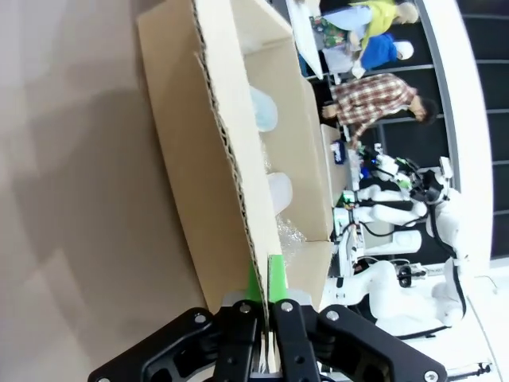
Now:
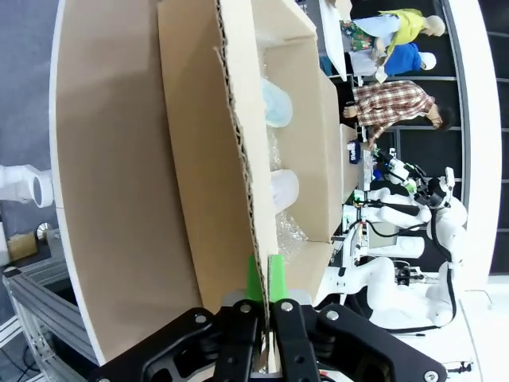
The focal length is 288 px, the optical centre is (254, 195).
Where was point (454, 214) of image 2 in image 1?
[454, 207]
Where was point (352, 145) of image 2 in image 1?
[336, 145]
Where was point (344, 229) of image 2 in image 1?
[338, 233]
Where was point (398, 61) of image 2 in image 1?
[373, 54]
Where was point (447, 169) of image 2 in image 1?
[441, 159]
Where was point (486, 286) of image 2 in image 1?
[489, 271]
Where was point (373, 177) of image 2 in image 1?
[361, 176]
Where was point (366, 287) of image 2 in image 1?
[367, 295]
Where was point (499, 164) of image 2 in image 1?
[487, 146]
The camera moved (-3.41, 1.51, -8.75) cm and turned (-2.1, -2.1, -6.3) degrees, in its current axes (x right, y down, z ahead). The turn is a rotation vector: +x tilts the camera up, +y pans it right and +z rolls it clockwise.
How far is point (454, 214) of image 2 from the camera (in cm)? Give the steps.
In image 1: (454, 207)
Lens distortion: too large to triangulate
Depth by eye ≈ 83.4 cm
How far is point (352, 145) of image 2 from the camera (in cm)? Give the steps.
In image 1: (336, 145)
Lens distortion: too large to triangulate
Depth by eye ≈ 235.2 cm
